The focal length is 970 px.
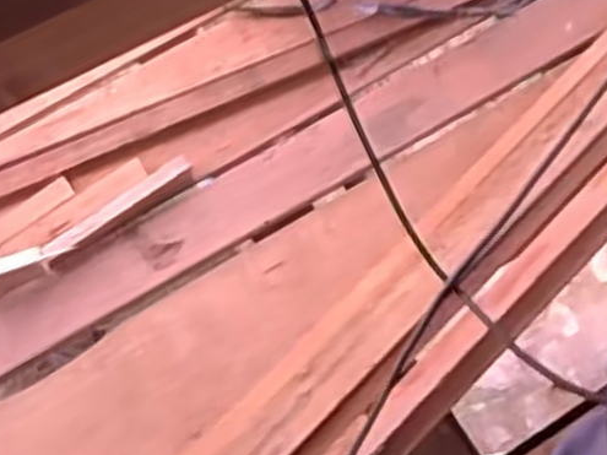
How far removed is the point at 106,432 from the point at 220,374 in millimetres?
147

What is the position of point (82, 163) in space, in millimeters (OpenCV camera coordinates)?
(-280, -82, 1241)

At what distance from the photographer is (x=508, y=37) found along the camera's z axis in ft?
4.211

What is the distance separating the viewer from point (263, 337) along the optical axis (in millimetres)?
1178

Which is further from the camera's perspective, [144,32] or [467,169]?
[467,169]

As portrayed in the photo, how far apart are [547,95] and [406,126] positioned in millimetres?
181

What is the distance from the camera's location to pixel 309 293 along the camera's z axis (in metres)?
1.197

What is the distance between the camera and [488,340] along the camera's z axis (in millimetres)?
1083

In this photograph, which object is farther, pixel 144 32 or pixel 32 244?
pixel 32 244

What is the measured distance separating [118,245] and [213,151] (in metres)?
0.171

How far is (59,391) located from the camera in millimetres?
1170

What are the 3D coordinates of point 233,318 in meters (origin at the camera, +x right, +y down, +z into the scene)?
(-0.084, 0.109, 1.190)

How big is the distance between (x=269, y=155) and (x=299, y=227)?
10.5 cm

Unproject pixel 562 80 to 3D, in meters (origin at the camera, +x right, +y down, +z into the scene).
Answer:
(0.325, -0.185, 1.212)

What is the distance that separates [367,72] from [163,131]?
0.277 metres

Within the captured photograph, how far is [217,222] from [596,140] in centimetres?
47.3

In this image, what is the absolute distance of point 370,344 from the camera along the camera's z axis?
1106 mm

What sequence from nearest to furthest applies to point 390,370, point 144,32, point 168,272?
point 144,32 → point 390,370 → point 168,272

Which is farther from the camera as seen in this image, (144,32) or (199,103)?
(199,103)

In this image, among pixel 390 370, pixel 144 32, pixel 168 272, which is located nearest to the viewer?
pixel 144 32

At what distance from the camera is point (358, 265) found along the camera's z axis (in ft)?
3.952

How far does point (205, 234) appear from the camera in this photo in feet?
4.010

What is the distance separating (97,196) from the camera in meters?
1.226
